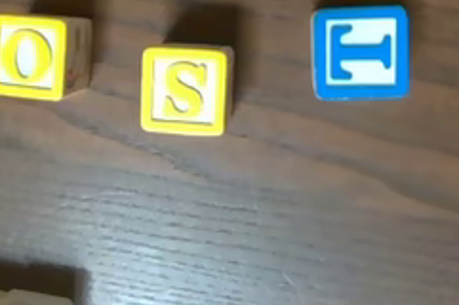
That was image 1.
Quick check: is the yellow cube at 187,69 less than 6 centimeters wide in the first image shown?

yes

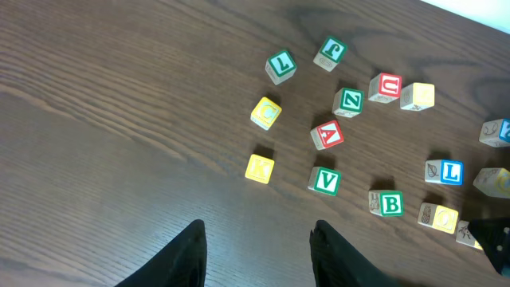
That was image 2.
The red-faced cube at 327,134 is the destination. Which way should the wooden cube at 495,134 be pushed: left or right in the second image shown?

left

